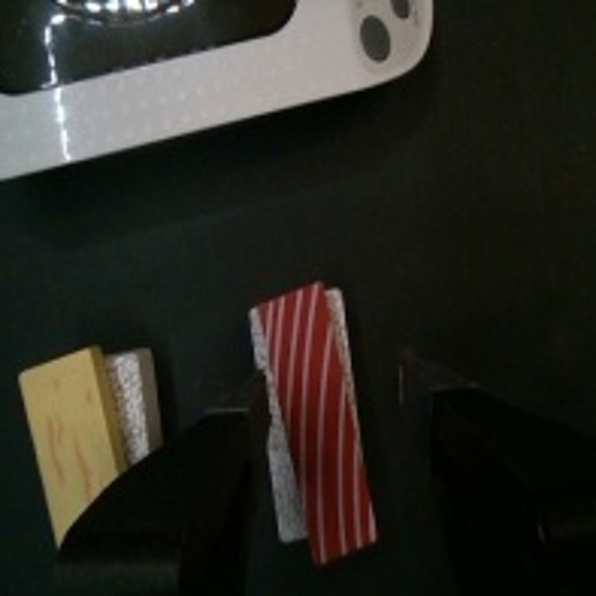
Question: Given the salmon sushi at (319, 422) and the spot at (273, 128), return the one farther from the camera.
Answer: The spot at (273, 128)

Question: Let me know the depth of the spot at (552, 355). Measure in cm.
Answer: 20.2 centimeters

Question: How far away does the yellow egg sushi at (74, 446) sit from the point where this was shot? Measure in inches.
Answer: 6.3 inches

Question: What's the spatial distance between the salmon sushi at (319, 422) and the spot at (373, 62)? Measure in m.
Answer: 0.096 meters

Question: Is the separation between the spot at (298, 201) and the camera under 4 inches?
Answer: No

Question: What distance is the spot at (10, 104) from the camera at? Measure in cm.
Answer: 15.4 centimeters

